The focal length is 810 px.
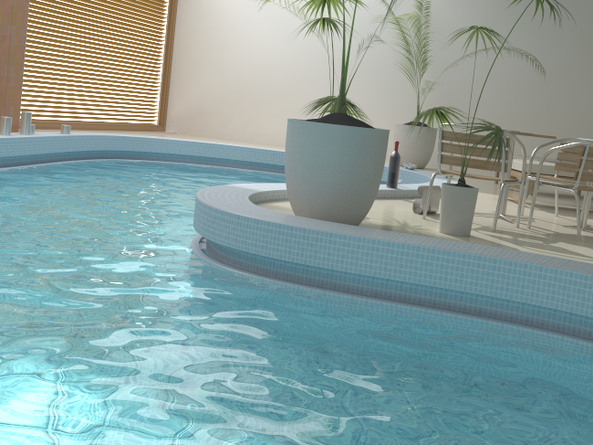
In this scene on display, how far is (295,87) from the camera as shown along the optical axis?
1397 cm

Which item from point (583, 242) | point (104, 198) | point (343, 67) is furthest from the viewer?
point (104, 198)

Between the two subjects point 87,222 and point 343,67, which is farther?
point 87,222

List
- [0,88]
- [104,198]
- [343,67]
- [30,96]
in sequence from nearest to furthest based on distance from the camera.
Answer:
[343,67] → [104,198] → [0,88] → [30,96]

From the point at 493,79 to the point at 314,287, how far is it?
9.24 metres

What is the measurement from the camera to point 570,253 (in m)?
5.09

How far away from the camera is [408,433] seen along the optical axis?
8.49ft

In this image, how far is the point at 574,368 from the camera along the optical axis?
11.5ft

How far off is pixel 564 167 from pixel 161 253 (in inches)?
154

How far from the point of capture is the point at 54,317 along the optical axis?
3433 mm

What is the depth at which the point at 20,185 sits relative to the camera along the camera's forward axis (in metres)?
7.45

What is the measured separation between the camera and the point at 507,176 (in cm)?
661

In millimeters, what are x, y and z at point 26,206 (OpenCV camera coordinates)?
(-2073, -130, 6282)

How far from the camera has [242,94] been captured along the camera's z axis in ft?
47.0

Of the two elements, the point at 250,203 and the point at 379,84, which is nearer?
the point at 250,203

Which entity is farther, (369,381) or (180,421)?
(369,381)

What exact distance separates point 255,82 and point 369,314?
34.9 feet

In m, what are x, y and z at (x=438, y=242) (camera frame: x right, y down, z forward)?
(0.77, 0.11, 4.39)

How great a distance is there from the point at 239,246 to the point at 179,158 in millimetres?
7240

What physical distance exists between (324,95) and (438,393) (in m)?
11.2

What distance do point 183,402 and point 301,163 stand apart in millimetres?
2520

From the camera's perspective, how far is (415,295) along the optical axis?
14.4 ft

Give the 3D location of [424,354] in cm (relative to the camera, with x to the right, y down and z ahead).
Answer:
(54, 56, 346)
